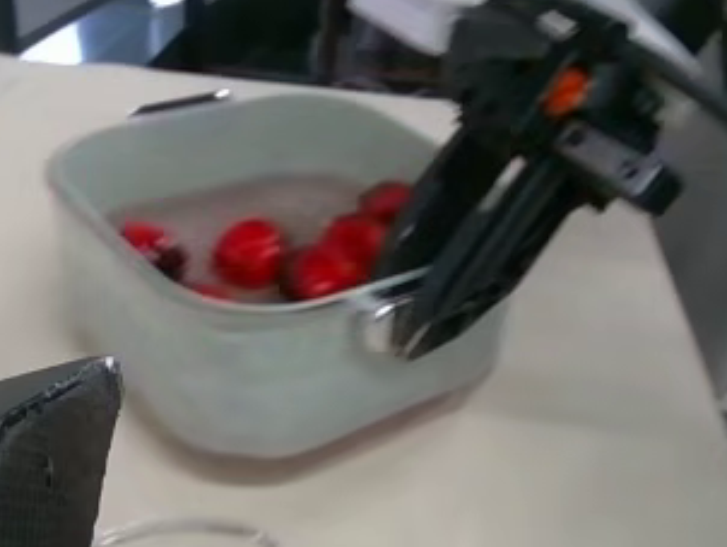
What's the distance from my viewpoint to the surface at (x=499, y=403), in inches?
Looks like 14.8 in.
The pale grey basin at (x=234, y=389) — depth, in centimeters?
30.0 cm.
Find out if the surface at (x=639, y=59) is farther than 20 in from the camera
No.
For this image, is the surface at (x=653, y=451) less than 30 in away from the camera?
Yes.
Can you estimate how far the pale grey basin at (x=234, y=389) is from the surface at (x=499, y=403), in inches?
Roughly 4.8 in in a straight line.
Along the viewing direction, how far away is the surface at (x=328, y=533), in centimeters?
Its depth is about 30.5 cm.
